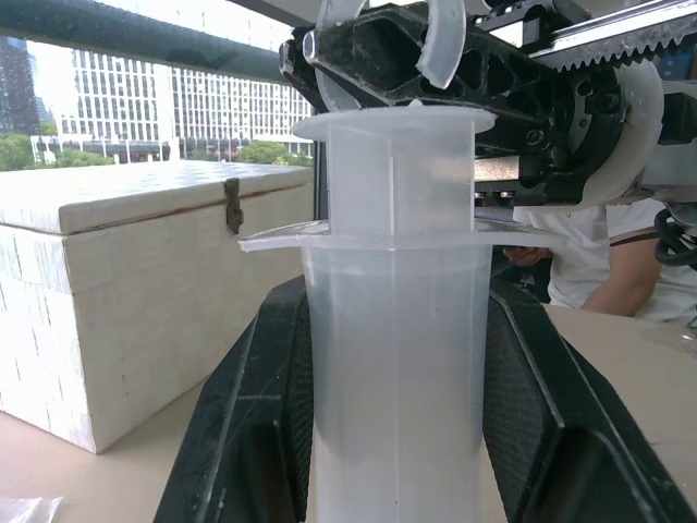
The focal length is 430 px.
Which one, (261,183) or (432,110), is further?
(261,183)

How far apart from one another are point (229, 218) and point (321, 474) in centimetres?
24.2

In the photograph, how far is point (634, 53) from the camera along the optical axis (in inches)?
4.00

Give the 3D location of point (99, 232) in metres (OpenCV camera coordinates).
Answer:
(-0.139, -0.017, 0.238)

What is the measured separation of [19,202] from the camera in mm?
235

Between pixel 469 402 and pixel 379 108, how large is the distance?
5.6 cm

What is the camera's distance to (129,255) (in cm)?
25.9

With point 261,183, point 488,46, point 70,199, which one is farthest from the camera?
point 261,183

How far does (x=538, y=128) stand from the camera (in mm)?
110

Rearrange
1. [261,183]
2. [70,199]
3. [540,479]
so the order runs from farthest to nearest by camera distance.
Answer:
[261,183] → [70,199] → [540,479]

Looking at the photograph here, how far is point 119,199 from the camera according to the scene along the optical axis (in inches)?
9.48

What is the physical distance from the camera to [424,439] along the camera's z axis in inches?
3.17

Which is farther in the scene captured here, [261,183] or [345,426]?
[261,183]

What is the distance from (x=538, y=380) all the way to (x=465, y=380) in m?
0.02

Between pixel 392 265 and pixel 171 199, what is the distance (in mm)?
227

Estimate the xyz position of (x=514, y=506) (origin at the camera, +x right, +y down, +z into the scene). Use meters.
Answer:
(0.026, 0.038, 0.066)

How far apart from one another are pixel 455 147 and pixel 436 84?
0.45 inches

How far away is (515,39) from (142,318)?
10.64 inches

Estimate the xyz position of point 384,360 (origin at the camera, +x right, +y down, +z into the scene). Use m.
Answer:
(0.006, 0.018, 0.077)

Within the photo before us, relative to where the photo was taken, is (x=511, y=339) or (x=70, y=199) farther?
(x=70, y=199)

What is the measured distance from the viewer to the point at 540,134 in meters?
0.11

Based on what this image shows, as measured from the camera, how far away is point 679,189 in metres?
0.17

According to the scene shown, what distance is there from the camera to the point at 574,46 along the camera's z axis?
0.11 metres
